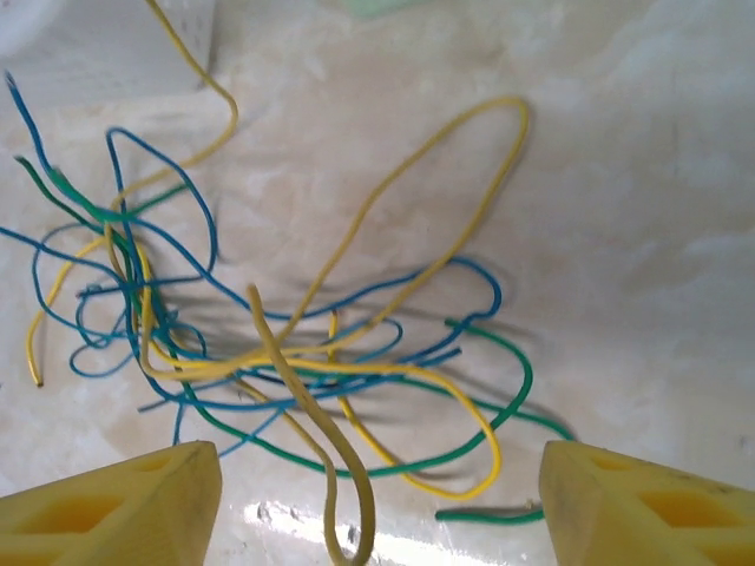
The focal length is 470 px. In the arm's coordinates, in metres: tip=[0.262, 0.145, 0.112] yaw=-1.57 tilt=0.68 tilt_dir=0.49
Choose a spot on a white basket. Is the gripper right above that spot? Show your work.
White basket: at (72, 52)
Going straight down, the gripper lands at: (463, 408)
Offset right in the image ≈ -0.164 m
Offset up in the image ≈ 0.157 m
Image right, in the arm's axes = (cos(yaw), sin(yaw)) = (cos(-1.57), sin(-1.57)) = (0.001, -1.000)
Image up, in the arm's axes = (-sin(yaw), cos(yaw)) = (1.000, 0.001)
Move = offset right × image right + offset up × image up = -0.164 × (0.001, -1.000) + 0.157 × (1.000, 0.001) = (0.157, 0.164) m
Goal = tip + move = (0.262, 0.145) + (0.157, 0.164) = (0.419, 0.309) m
Distance to move = √(0.157² + 0.164²) = 0.227 m
Lined up (within 0.02 m)? 0.227 ≥ 0.02, so no
